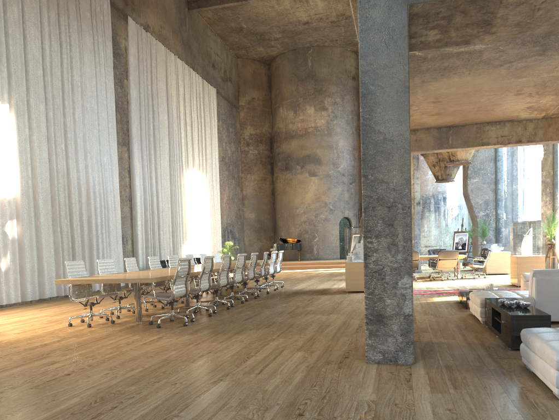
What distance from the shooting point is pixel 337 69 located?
26.8 metres

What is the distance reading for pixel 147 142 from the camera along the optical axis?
17.1 m

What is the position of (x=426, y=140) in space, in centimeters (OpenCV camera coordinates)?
(354, -165, 1194)

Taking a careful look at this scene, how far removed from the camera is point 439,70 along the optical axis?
8029 millimetres

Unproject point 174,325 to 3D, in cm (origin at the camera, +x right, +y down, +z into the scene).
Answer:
(-161, 175, 720)

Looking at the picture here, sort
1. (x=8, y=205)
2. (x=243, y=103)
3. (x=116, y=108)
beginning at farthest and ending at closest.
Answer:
(x=243, y=103) > (x=116, y=108) > (x=8, y=205)

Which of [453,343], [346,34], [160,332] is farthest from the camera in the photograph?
[346,34]

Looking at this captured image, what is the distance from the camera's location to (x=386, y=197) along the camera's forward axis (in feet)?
14.9

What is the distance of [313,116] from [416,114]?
16.1m

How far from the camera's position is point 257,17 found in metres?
23.4

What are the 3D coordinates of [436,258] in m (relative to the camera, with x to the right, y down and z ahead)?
(4.66, 1.42, 14.22)

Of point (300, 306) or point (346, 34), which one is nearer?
point (300, 306)

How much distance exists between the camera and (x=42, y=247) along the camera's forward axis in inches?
452

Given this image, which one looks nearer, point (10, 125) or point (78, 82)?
point (10, 125)

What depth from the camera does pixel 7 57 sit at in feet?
36.9

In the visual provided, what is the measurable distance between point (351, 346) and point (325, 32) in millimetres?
22369

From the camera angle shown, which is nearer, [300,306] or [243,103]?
[300,306]

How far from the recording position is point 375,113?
4.61 m

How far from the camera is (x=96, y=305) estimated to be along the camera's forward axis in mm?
10222

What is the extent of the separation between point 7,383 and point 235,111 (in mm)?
23823

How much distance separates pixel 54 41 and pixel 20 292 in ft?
20.9

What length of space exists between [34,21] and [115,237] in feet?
19.3

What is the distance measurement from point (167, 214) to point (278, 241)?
1061cm
